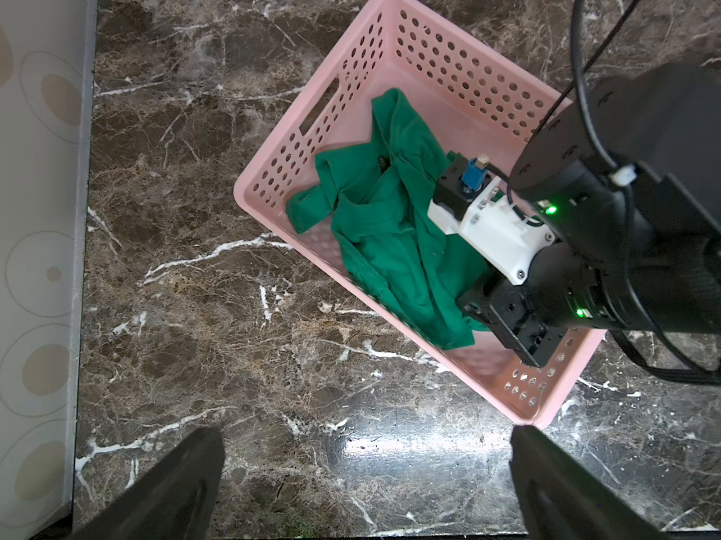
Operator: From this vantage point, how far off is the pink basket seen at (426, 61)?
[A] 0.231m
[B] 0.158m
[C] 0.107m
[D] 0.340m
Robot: [D]
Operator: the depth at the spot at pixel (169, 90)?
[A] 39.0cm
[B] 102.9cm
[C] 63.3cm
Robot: [A]
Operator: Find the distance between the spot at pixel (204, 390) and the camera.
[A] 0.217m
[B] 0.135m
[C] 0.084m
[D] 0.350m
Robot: [D]
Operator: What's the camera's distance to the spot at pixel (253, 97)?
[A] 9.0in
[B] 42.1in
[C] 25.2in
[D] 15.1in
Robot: [D]
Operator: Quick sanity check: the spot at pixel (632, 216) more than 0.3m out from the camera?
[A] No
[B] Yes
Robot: [A]
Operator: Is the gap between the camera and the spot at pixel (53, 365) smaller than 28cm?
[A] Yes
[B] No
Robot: [B]
